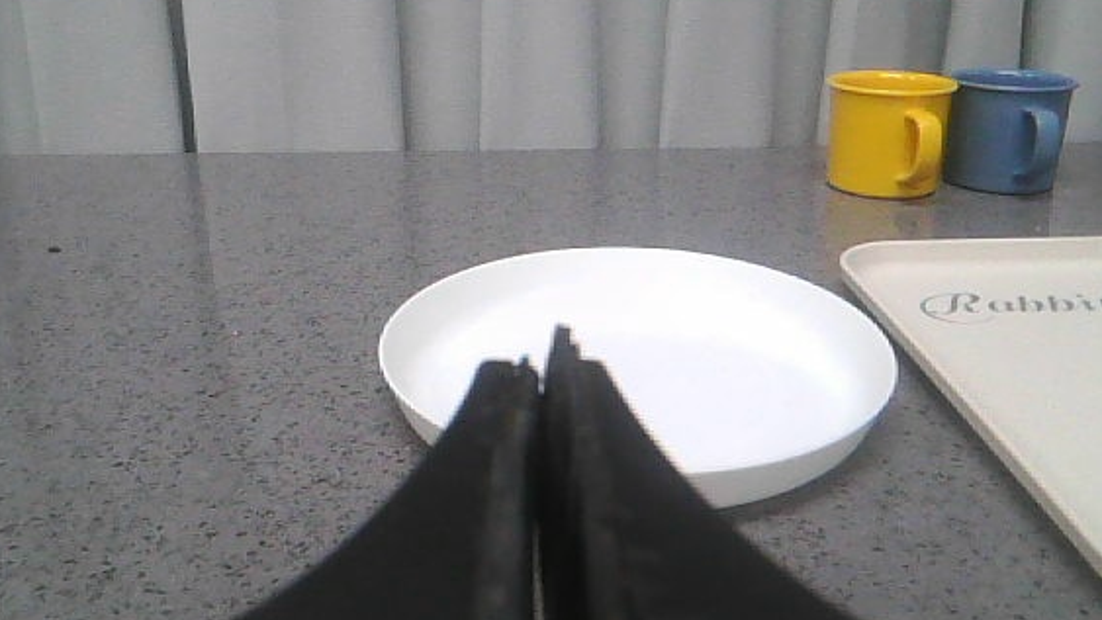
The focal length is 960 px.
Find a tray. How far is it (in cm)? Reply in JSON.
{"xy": [1042, 335], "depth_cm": 39.6}
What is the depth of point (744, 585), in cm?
7.1
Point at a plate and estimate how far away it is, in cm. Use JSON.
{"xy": [750, 370], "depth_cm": 37.3}
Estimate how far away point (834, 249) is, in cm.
50.6
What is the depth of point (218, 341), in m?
0.403
